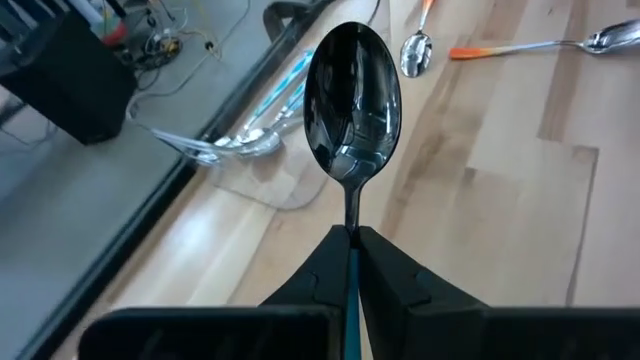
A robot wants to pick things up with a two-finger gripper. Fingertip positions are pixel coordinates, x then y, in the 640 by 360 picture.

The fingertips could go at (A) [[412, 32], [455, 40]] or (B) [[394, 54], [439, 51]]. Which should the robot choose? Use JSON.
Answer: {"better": "B", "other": "misses"}

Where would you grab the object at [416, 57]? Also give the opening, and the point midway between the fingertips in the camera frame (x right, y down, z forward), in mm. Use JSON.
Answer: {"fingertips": [[397, 48], [438, 58]], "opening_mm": 55, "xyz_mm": [107, -148, 368]}

